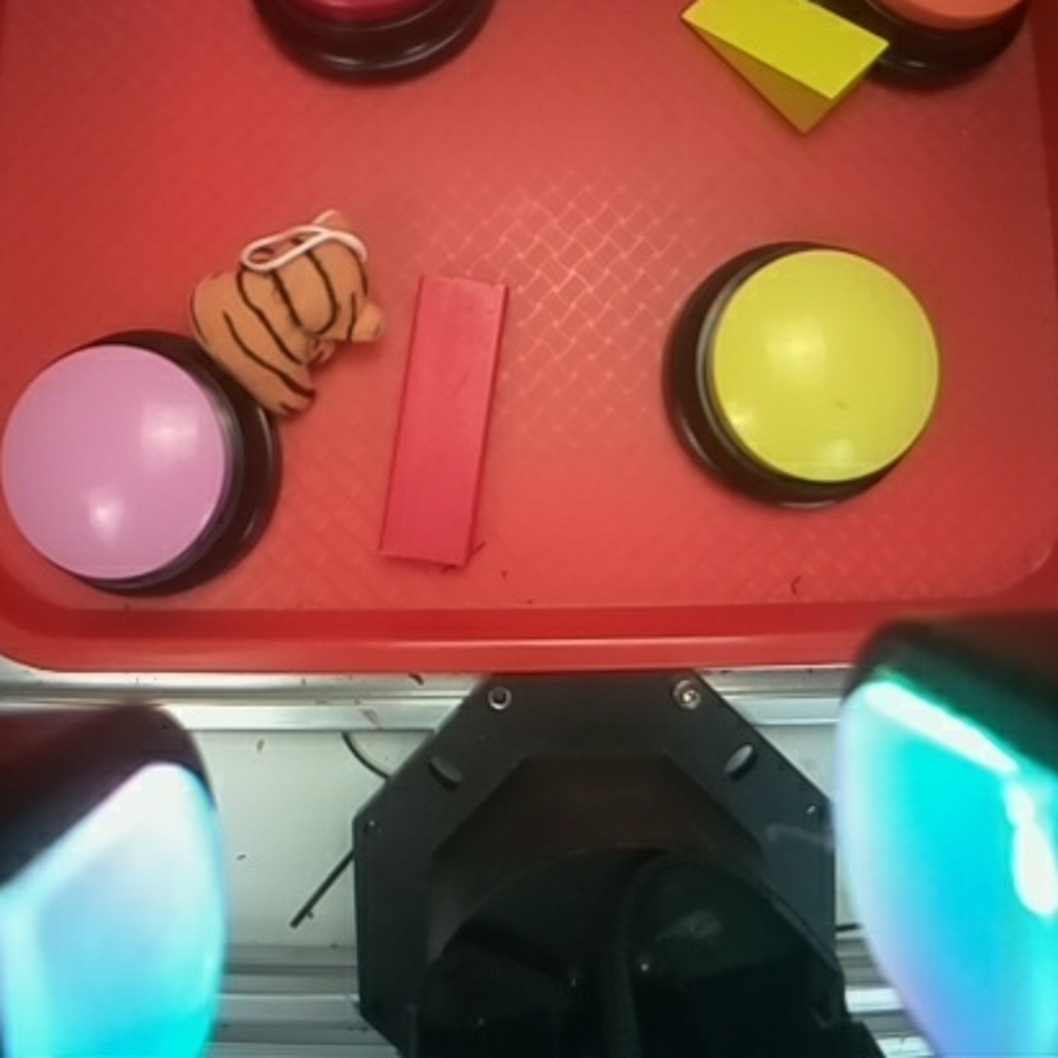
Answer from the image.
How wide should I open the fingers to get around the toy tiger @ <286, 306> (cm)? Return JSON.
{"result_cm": 5.9}
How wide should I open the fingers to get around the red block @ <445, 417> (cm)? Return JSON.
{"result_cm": 2.8}
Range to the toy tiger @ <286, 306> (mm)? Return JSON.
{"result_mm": 274}
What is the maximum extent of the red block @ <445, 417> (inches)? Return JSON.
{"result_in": 3.7}
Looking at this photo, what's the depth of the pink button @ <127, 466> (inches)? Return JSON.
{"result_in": 10.2}
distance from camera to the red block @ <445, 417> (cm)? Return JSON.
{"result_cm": 28.3}
